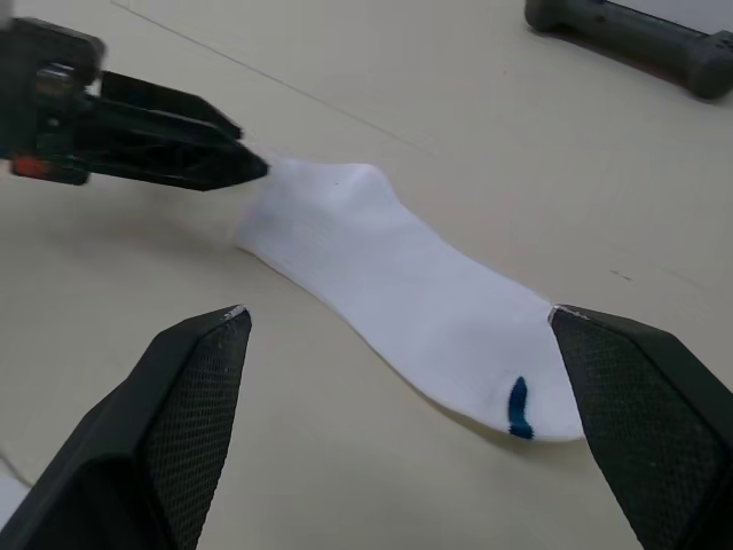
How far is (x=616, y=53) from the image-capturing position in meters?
0.437

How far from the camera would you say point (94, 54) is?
0.623ft

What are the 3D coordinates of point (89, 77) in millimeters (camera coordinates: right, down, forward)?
(-117, -84, 190)

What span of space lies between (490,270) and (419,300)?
4.6 centimetres

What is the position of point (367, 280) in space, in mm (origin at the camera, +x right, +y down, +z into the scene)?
(2, 4, 230)

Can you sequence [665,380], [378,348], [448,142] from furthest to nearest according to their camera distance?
[448,142], [378,348], [665,380]

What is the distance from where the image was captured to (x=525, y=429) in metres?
0.180

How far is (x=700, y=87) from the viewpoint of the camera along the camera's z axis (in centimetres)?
39.1

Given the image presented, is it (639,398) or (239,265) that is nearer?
(639,398)

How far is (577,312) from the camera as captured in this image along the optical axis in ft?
0.307

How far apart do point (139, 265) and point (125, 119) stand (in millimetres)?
70

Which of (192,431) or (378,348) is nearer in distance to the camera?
(192,431)

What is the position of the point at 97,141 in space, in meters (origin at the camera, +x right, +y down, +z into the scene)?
(-0.115, -0.057, 0.192)

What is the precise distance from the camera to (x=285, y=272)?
0.229m

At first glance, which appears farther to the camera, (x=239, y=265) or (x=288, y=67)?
(x=288, y=67)

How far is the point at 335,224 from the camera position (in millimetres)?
255

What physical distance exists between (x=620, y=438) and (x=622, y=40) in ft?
1.555

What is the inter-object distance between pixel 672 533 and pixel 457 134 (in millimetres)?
298

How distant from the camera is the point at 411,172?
0.292m

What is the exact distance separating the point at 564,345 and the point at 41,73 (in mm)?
215

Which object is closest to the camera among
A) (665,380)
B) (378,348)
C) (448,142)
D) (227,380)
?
(665,380)

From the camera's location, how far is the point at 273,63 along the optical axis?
14.72 inches

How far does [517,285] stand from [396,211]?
0.081 meters
